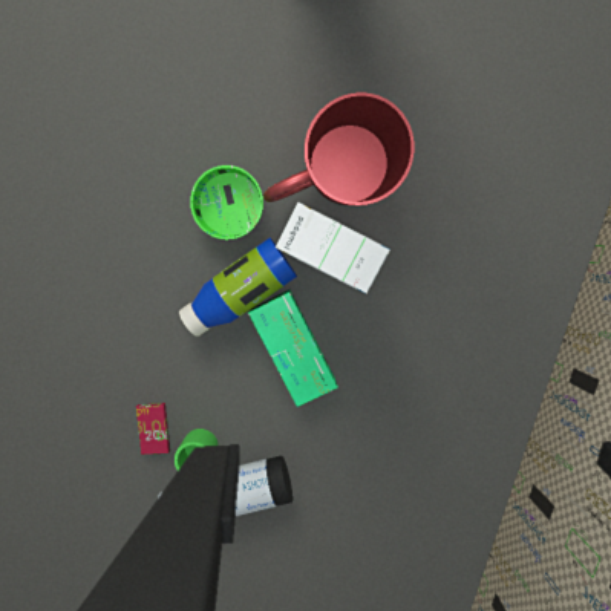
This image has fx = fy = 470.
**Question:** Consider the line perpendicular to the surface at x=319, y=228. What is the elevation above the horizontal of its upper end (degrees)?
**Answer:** about 90°

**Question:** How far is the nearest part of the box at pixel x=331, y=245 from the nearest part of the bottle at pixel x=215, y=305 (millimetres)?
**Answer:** about 5mm

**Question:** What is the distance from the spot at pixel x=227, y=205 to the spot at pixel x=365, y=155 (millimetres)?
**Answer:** about 135mm

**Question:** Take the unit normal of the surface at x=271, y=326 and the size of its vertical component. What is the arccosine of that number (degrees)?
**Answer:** about 0°

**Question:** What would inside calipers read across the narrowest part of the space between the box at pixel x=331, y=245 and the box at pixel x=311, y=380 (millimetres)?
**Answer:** about 35mm

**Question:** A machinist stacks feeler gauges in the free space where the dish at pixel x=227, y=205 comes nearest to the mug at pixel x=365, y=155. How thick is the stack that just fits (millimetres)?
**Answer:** about 7mm

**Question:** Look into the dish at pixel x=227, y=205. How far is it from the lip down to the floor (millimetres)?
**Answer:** about 21mm

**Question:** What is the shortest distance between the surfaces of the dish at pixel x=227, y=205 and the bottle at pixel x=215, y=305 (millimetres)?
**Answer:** about 15mm

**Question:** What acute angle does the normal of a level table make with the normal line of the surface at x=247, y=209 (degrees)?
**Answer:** about 0°

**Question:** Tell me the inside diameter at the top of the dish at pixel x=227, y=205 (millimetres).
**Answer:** about 61mm

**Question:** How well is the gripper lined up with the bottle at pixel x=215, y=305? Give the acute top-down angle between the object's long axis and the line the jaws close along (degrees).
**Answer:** about 35°

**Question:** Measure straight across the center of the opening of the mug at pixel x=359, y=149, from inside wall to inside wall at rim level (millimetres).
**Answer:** about 79mm

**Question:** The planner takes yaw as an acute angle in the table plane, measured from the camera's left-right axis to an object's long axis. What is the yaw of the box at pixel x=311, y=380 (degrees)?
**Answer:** about 63°

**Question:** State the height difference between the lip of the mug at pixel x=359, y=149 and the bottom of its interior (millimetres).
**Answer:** about 74mm

